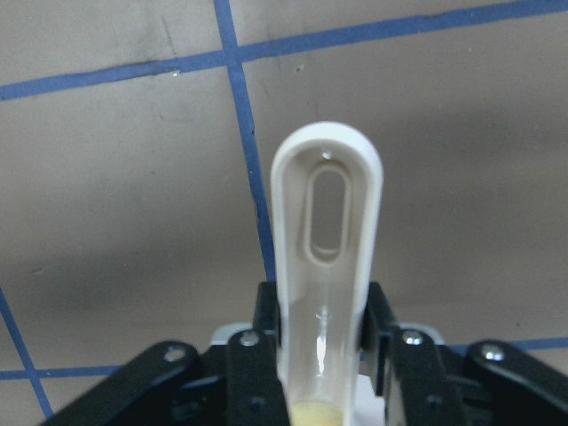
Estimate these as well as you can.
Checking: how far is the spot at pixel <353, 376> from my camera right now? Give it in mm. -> 148 millimeters
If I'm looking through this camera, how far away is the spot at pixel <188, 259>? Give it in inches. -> 12 inches
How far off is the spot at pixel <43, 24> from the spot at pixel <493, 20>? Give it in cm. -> 29 centimeters
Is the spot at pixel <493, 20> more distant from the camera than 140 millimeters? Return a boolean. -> true
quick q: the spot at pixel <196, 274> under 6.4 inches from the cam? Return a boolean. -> false
